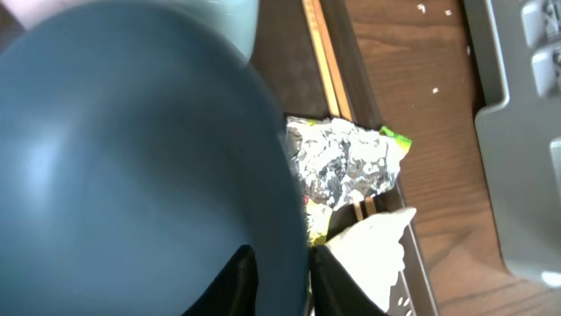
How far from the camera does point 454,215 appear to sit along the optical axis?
0.270 m

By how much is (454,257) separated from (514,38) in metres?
0.200

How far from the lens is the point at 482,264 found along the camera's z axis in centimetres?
27.5

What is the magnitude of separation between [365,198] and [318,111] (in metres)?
0.083

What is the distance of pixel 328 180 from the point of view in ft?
0.744

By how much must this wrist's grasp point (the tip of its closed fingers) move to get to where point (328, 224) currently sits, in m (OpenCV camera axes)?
(0.038, 0.019, 0.134)

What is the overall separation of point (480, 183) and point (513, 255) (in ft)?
0.241

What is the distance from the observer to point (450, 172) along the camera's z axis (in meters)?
0.272

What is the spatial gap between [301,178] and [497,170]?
0.198m

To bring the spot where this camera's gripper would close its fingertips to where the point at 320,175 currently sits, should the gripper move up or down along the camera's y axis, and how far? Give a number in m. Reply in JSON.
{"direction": "up", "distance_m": 0.021}

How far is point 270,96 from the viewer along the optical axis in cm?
23.0

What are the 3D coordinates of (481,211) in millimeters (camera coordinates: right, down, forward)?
(197, 53, 279)

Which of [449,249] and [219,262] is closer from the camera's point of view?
[219,262]

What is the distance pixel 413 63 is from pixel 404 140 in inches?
3.49

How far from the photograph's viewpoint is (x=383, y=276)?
0.746 ft

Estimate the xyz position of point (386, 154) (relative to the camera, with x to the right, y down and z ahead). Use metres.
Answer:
(0.082, -0.004, 0.226)

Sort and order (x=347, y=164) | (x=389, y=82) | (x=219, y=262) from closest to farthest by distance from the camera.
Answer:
(x=219, y=262) → (x=347, y=164) → (x=389, y=82)

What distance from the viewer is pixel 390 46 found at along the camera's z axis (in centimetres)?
26.3

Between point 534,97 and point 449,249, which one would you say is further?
point 449,249

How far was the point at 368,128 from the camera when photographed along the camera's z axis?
23.3cm

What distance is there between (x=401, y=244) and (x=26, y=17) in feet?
1.076

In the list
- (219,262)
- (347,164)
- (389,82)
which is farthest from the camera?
(389,82)

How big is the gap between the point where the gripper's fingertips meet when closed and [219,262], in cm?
5.3

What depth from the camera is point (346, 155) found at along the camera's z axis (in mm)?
228

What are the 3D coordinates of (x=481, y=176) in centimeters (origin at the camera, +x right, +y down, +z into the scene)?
(19.9, 1.8, 28.1)

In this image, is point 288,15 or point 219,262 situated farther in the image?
point 288,15

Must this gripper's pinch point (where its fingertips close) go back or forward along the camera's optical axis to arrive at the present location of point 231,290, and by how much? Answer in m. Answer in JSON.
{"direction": "back", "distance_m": 0.031}
